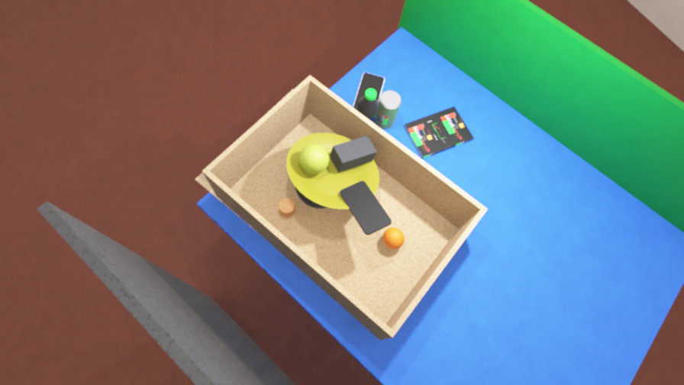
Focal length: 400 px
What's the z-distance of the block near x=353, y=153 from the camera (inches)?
42.1

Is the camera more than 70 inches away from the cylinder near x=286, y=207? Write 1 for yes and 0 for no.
0

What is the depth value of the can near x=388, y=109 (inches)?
46.1

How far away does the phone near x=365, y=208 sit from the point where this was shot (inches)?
39.7

